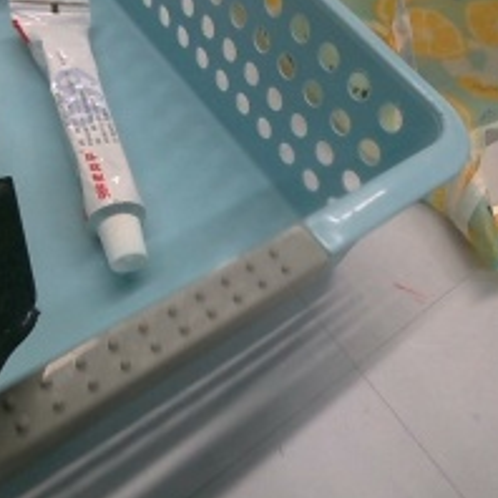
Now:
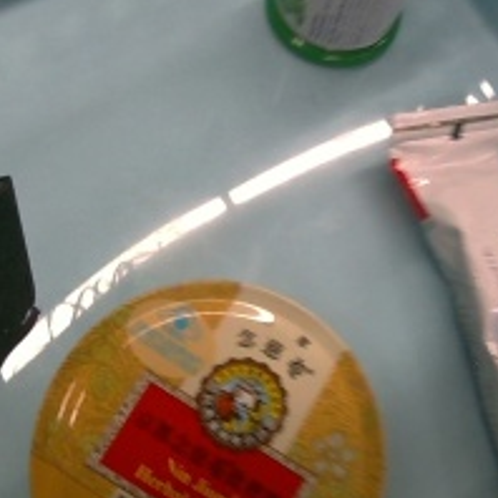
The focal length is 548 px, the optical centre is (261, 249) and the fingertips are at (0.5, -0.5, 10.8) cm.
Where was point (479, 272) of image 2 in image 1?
[50, 59]
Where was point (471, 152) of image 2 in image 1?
[64, 20]
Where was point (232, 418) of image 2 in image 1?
out of view
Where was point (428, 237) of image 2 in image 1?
[32, 55]
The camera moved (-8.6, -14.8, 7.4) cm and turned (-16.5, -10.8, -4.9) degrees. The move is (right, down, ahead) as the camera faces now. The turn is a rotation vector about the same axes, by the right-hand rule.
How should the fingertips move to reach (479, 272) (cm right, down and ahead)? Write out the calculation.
Match in image 1: (50, 59)
Lens distortion: small
Corrected for the turn = (50, 59) rotated by (16.5, 10.8, 4.9) degrees = (164, -142)
Disparity in y = -142 - 272 = -414 px
Pixels from centre = -142 - 249 = -391 px
Depth = (focal length * move down - pixels from centre * move ahead) / disparity = (548 * (-14.8) - (-391) * 7.4) / (-414) = (-8110.4 - (-2893.4)) / (-414) = -5217 / (-414) = 12.6 cm
Right of the camera = (x - centre x) * depth / focal length = (479 - 261) * 12.6 / 548 = 5.0 cm
Down from the camera = (y - centre y) * depth / focal length = (272 - 249) * 12.6 / 548 = 0.5 cm
From the fingertips = (right, down, depth) - fingertips = (5.0, 0.5, 12.6) - (0.5, -0.5, 10.8) = (4.5, 1.0, 1.8) cm
If I closed now, would that point be between the fingertips? maybe
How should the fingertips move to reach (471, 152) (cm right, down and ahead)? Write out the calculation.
Match in image 1: (64, 20)
Lens distortion: small
Corrected for the turn = (64, 20) rotated by (16.5, 10.8, 4.9) degrees = (179, -194)
Disparity in y = -194 - 152 = -346 px
Pixels from centre = -194 - 249 = -443 px
Depth = (focal length * move down - pixels from centre * move ahead) / disparity = (548 * (-14.8) - (-443) * 7.4) / (-346) = (-8110.4 - (-3278.2)) / (-346) = -4832.2 / (-346) = 14.0 cm
Right of the camera = (x - centre x) * depth / focal length = (471 - 261) * 14.0 / 548 = 5.4 cm
Down from the camera = (y - centre y) * depth / focal length = (152 - 249) * 14.0 / 548 = -2.5 cm
From the fingertips = (right, down, depth) - fingertips = (5.4, -2.5, 14.0) - (0.5, -0.5, 10.8) = (4.9, -2.0, 3.2) cm
If I closed now, would that point be between the fingertips? no
